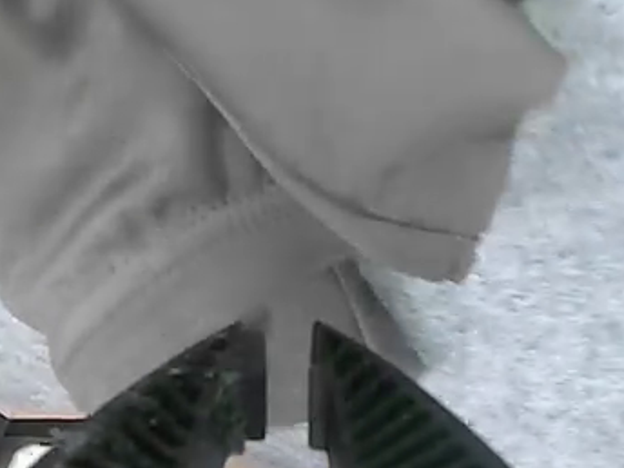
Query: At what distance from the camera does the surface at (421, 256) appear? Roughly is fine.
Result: 18 cm.
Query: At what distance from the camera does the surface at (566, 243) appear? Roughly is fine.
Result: 18 cm.
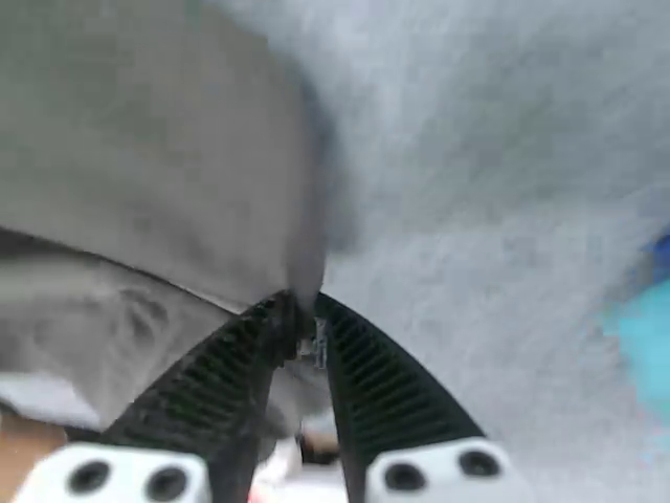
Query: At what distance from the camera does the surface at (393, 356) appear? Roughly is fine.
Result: 11 cm.
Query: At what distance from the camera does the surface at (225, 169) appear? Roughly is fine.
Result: 13 cm.
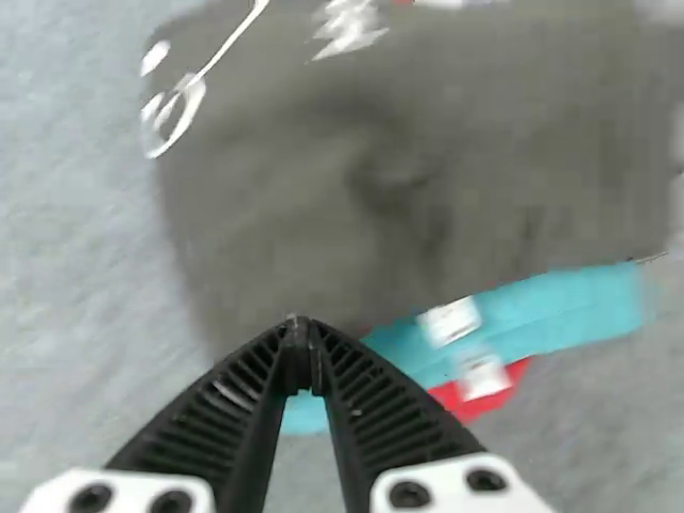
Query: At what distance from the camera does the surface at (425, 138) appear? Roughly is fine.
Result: 21 cm.
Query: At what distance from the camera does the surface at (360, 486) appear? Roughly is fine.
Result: 8 cm.
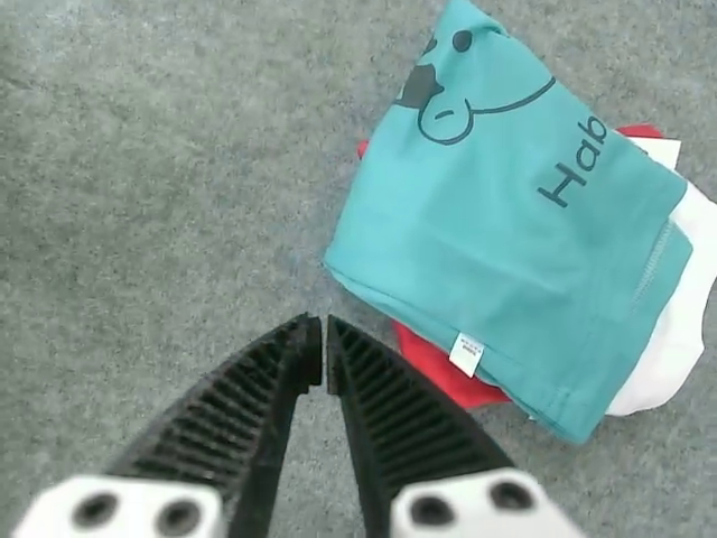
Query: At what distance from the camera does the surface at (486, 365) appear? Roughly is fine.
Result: 24 cm.
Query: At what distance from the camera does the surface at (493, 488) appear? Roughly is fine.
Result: 8 cm.
